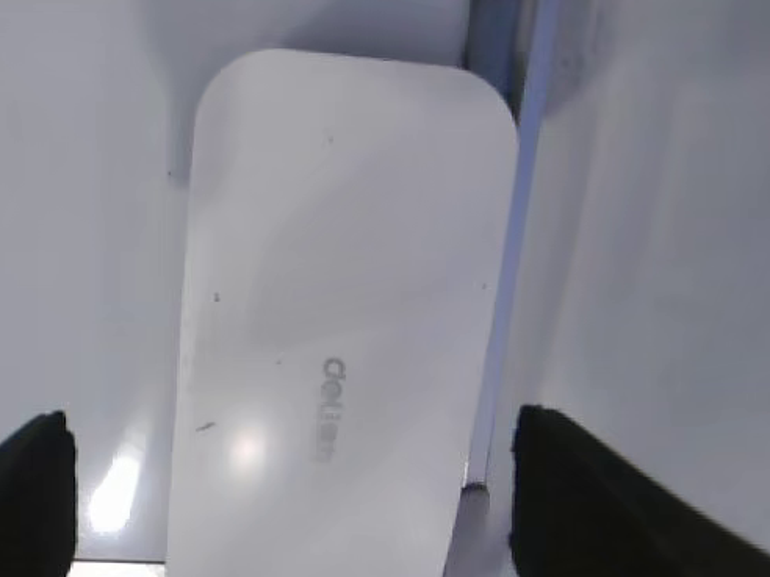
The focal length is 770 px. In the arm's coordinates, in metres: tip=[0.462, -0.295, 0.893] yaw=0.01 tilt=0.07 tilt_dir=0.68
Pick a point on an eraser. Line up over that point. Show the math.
Eraser: pixel (334, 343)
Where the gripper would land: (278, 353)
Gap right in the image ≈ 0.011 m
Gap up in the image ≈ 0.002 m
Image right, in the arm's axes = (cos(yaw), sin(yaw)) = (cos(0.01), sin(0.01)) = (1.000, 0.010)
Image up, in the arm's axes = (-sin(yaw), cos(yaw)) = (-0.010, 1.000)
Move = gap right × image right + gap up × image up = 0.011 × (1.000, 0.010) + 0.002 × (-0.010, 1.000) = (0.011, 0.002) m
Goal = tip + move = (0.462, -0.295) + (0.011, 0.002) = (0.473, -0.293) m
Distance to move = √(0.011² + 0.002²) = 0.011 m
Lined up already (within 0.02 m)? 0.011 < 0.02, so yes
